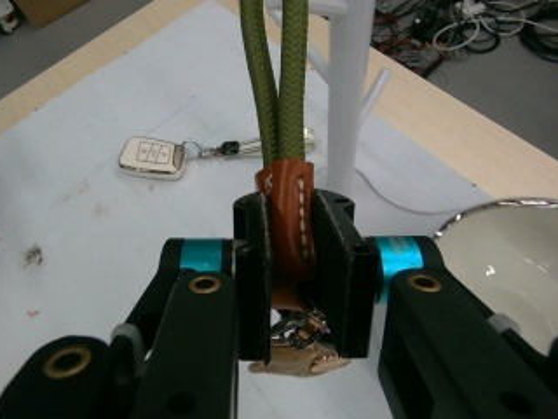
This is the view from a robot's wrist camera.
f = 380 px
Q1. camera to the lanyard at (x=288, y=217) distance pls
A1. From where the picture was taken, the lanyard at (x=288, y=217) is about 97 millimetres away.

Q2. What's the camera's distance to point (x=13, y=151)?
A2. The distance from the camera to point (x=13, y=151) comes out to 403 millimetres.

Q3. So how far away from us is point (x=30, y=266) in this picture?
A3. The distance from the camera to point (x=30, y=266) comes out to 336 millimetres.

Q4. Taking depth into account, what's the distance between the lanyard at (x=288, y=217) and point (x=457, y=201)?
A4. Taking depth into account, the lanyard at (x=288, y=217) and point (x=457, y=201) are 272 millimetres apart.

